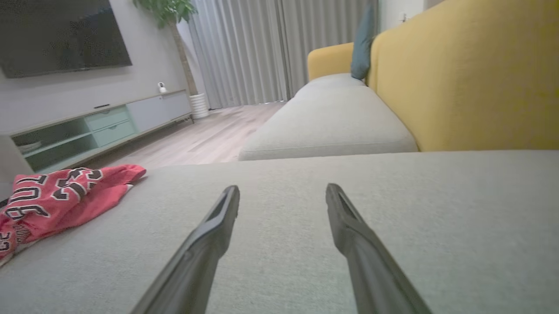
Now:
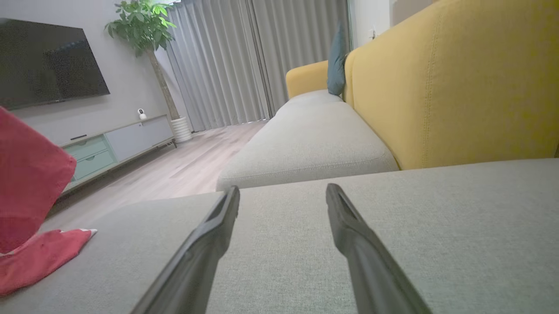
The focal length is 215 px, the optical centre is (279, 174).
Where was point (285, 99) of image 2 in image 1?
[305, 81]
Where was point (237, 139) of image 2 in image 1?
[253, 119]
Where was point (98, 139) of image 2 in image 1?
[121, 109]
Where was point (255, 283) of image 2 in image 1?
[286, 230]
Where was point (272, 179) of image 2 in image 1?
[293, 154]
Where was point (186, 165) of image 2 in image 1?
[203, 140]
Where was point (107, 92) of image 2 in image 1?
[130, 63]
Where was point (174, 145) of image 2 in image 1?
[191, 121]
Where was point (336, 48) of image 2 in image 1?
[363, 30]
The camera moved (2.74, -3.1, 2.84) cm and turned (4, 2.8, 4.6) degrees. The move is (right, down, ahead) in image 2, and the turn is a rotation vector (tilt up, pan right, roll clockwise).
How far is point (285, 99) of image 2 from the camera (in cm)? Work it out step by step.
Match in image 1: (305, 81)
Lens distortion: small
With the camera's turn undone = (305, 81) rotated by (-4, -2.8, -4.6) degrees = (287, 97)
Shift in x = 287 − 285 = 2 px, too small to triangulate
Depth ≈ 370.4 cm
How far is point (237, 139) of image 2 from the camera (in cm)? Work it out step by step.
Match in image 1: (253, 119)
Lens distortion: small
With the camera's turn undone = (253, 119) rotated by (-4, -2.8, -4.6) degrees = (239, 137)
Shift in x = 239 − 237 = 2 px, too small to triangulate
Depth ≈ 276.6 cm
